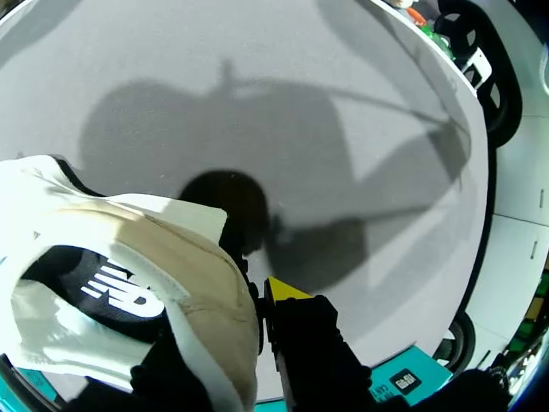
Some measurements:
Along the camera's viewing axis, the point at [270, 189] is 171 millimetres out.
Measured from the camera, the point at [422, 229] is 248 millimetres away.
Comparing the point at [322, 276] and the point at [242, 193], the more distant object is the point at [322, 276].
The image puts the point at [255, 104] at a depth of 157 millimetres.
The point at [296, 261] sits 187 millimetres from the camera.
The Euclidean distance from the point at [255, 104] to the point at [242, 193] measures 74 millimetres.
